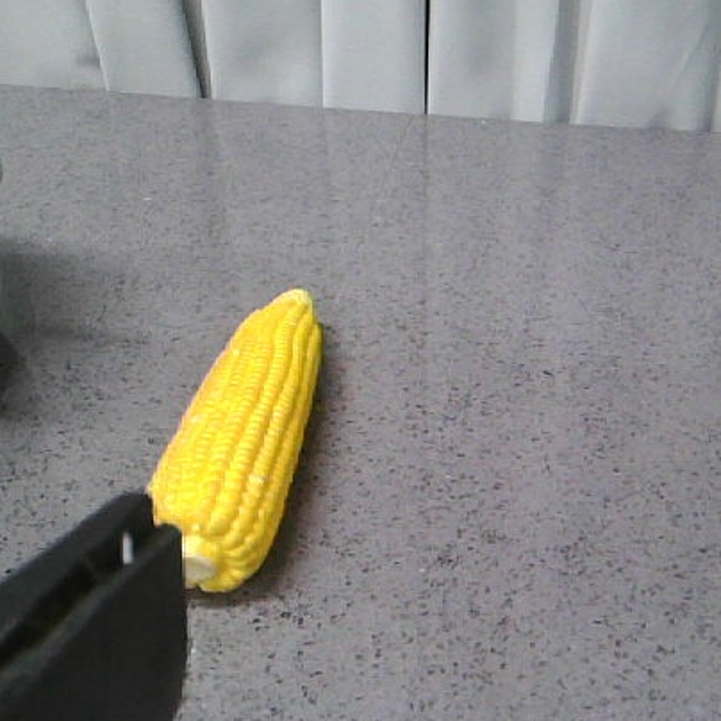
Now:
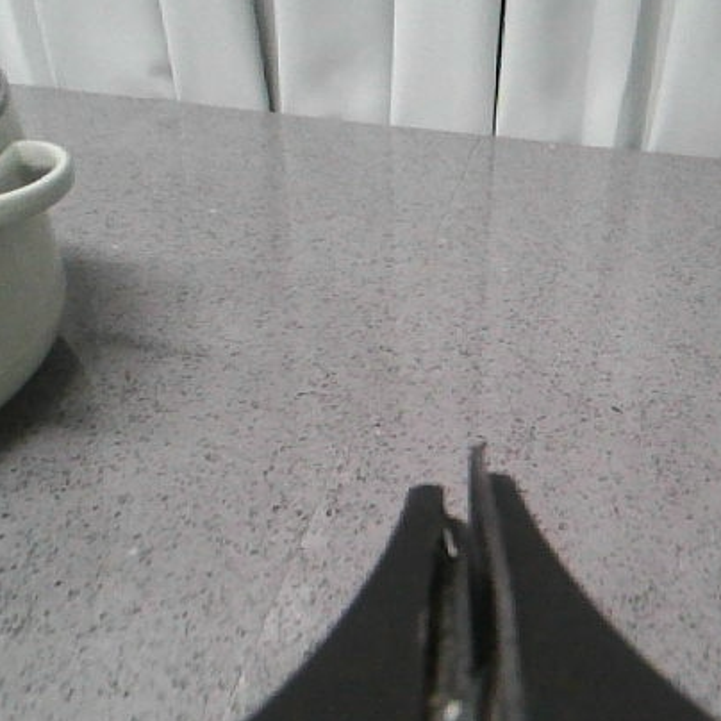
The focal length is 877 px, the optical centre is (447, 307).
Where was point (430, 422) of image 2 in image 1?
[370, 395]
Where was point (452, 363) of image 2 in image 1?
[390, 337]
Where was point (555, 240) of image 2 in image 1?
[488, 214]
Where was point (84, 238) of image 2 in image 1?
[18, 232]
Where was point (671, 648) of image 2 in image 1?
[600, 592]
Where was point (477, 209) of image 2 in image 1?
[411, 188]
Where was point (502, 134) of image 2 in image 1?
[434, 112]
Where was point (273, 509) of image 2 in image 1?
hidden
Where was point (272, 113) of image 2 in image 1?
[203, 99]
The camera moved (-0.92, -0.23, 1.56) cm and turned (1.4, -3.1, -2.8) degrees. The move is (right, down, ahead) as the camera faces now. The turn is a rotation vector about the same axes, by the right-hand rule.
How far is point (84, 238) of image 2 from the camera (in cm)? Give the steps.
Same point in image 1: (18, 232)
Lens distortion: small
Without the rotation = (18, 232) rotated by (-1.4, 3.1, 2.8) degrees = (80, 236)
Disparity in x = 80 - 84 = -4 px, too small to triangulate
Depth ~ 56.8 cm
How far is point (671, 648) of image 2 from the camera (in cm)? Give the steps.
Same point in image 1: (600, 592)
Lens distortion: small
Without the rotation = (600, 592) rotated by (-1.4, 3.1, 2.8) degrees = (636, 628)
Disparity in x = 636 - 671 = -35 px
Pixels from centre = 636 - 447 = 189 px
Depth = (focal length * move right - pixels from centre * move ahead) / disparity = (877 * (-0.92) - 189 * 1.56) / (-35) = (-806.84 - 294.84) / (-35) = -1101.68 / (-35) = 31.5 cm
